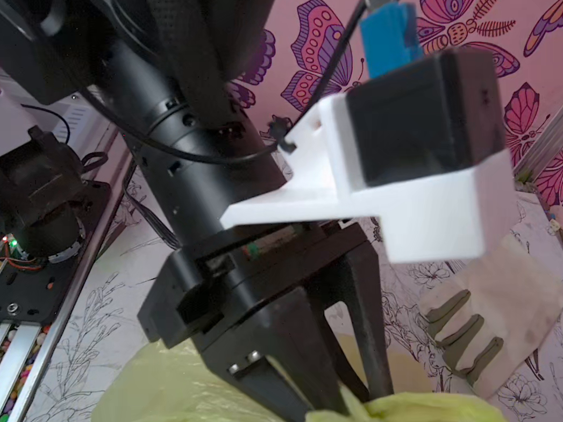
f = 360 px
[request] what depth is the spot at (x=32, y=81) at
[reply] 172 mm
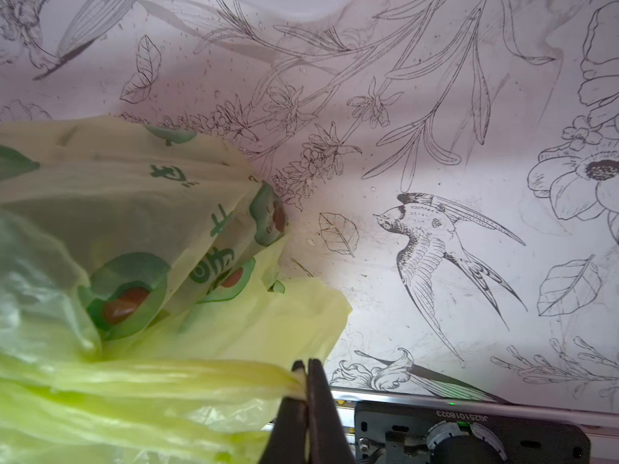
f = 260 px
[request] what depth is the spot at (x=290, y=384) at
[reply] 81 mm
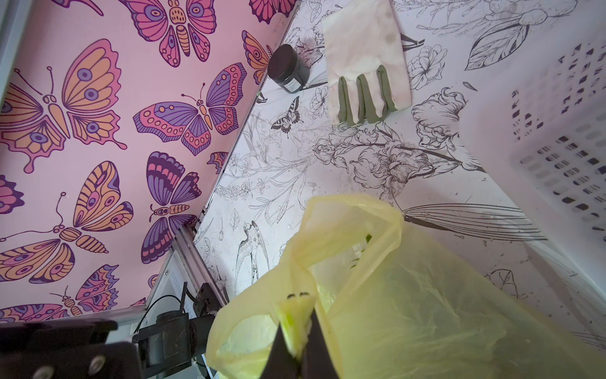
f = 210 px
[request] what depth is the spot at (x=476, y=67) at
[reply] 277 mm
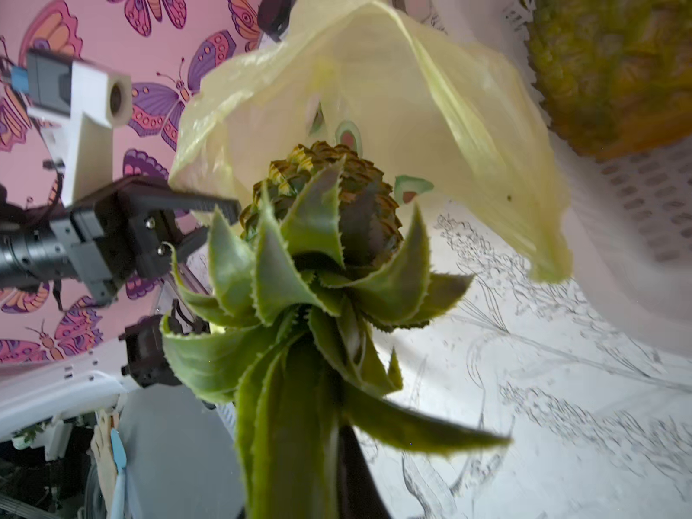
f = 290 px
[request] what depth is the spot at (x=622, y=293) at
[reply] 155 mm
